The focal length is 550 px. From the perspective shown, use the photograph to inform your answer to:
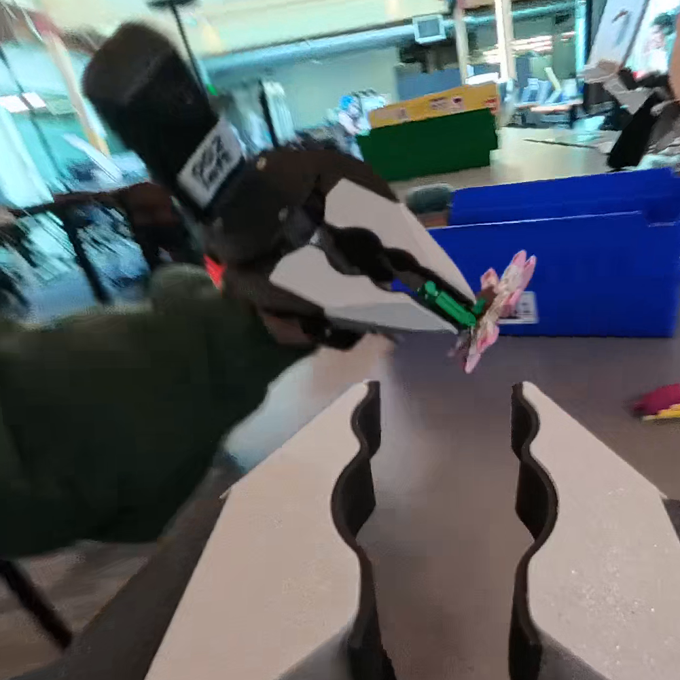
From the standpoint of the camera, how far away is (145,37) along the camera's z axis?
26.5cm

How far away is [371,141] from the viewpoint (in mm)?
1212

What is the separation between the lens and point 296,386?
50.7cm

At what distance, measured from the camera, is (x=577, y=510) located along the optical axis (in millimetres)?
82

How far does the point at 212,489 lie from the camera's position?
1.255ft

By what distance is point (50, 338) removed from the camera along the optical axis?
1.283ft

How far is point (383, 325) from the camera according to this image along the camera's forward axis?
26.1 cm

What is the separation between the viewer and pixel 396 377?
472 millimetres

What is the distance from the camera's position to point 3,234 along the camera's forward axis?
186.76 inches
